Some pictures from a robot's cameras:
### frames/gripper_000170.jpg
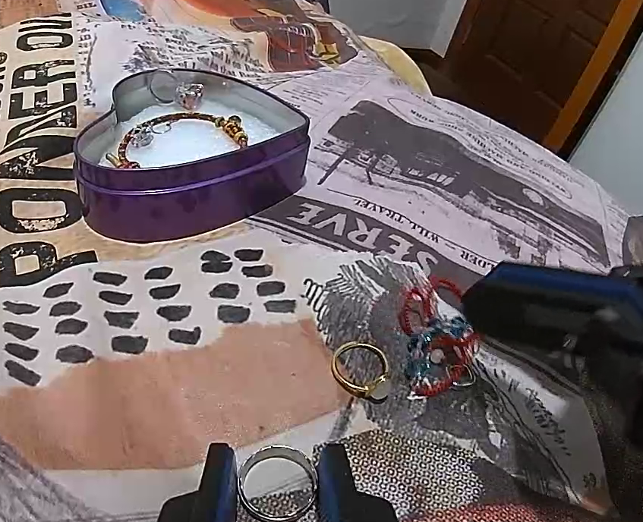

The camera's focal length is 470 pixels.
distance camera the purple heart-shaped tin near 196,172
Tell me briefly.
Roughly 16.9 cm.
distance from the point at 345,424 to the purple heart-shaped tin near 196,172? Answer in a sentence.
I get 10.4 cm.
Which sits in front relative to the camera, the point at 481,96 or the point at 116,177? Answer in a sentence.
The point at 116,177 is in front.
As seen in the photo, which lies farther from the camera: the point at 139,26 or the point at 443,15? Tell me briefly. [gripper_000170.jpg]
the point at 443,15
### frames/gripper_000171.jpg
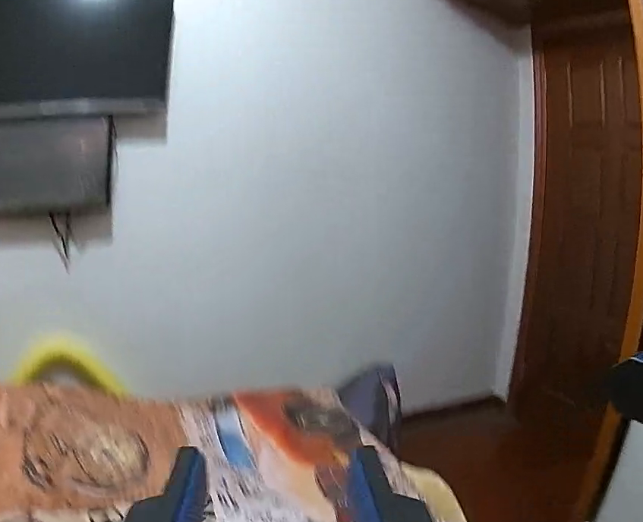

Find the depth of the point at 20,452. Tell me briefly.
57.2 cm, roughly.
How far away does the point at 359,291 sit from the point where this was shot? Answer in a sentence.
The point at 359,291 sits about 186.5 cm away.
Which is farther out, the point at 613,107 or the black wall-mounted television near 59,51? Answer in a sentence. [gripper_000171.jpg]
The point at 613,107 is farther.
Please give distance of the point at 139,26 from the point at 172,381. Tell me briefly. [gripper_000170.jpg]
Just about 30.1 cm.
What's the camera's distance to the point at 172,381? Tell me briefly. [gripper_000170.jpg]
About 13.2 cm from the camera.
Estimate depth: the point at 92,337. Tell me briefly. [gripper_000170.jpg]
Approximately 13.4 cm.
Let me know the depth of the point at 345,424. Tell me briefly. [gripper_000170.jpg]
Around 13.5 cm.
